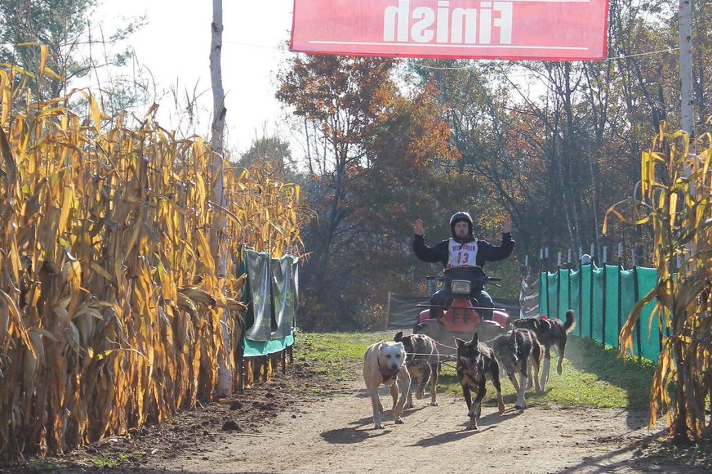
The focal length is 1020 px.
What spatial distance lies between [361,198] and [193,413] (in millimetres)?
28958

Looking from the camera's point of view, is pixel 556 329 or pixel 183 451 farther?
pixel 556 329

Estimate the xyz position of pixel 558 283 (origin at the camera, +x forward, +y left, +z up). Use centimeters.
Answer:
(2764, -554, -128)

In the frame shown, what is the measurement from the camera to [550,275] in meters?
30.8

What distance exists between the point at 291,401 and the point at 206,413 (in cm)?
185

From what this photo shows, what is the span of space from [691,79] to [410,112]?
27.8 metres

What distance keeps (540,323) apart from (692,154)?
5.98 m

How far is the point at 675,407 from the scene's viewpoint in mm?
8601

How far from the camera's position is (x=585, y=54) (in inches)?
599

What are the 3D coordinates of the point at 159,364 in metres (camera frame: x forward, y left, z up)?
(9.88, 1.89, -1.23)

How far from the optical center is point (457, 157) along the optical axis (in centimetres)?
4334

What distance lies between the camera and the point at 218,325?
38.3 ft

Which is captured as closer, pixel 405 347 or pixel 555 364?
pixel 405 347

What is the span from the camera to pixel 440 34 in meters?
15.4

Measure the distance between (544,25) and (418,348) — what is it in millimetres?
5842

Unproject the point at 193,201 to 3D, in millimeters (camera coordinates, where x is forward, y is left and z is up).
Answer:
(10568, 1682, 368)

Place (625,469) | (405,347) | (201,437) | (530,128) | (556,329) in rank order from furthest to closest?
(530,128) > (556,329) > (405,347) > (201,437) > (625,469)

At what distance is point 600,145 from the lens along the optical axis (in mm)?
48031

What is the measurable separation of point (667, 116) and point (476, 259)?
31160mm

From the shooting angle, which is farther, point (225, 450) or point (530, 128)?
point (530, 128)

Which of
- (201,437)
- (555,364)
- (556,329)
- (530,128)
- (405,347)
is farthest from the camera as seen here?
(530,128)

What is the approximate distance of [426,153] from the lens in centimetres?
4017

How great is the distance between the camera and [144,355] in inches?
349
